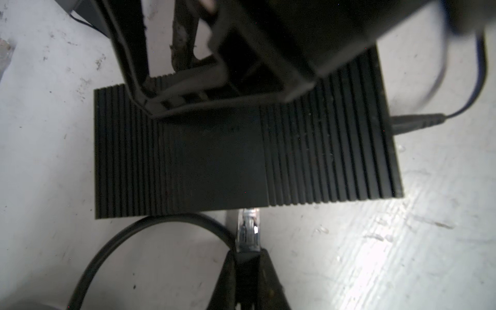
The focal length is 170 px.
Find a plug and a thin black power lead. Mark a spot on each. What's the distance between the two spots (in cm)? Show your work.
Plug: pixel (248, 228), depth ≈ 8.5 cm
Thin black power lead: pixel (416, 122), depth ≈ 7.5 cm
Difference across the image ≈ 8.6 cm
Depth difference = 8.5 − 7.5 = 1.0 cm
Straight-line distance = √(difference across the image² + depth difference²) = √(8.6² + 1.0²) = 8.7 cm
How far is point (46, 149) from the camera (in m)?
0.127
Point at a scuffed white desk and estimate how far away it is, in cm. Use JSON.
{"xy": [402, 255], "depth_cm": 8.2}
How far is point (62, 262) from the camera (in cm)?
11.9
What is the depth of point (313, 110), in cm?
7.1
